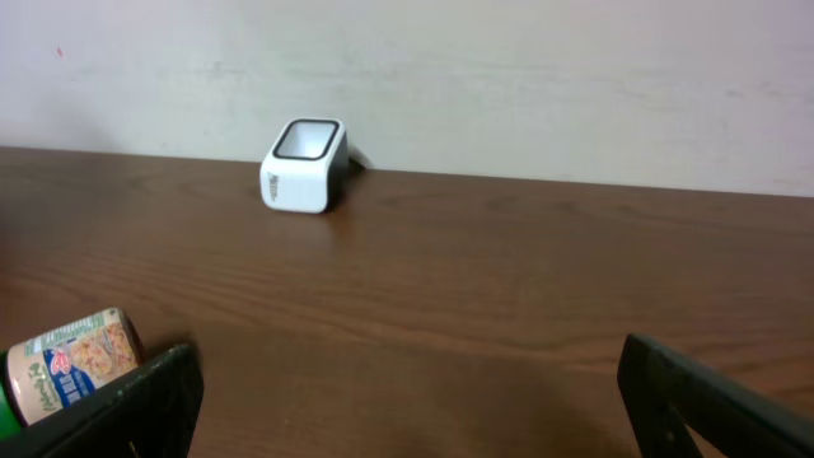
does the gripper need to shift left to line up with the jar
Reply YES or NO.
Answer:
YES
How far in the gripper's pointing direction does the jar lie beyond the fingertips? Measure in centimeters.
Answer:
10.9
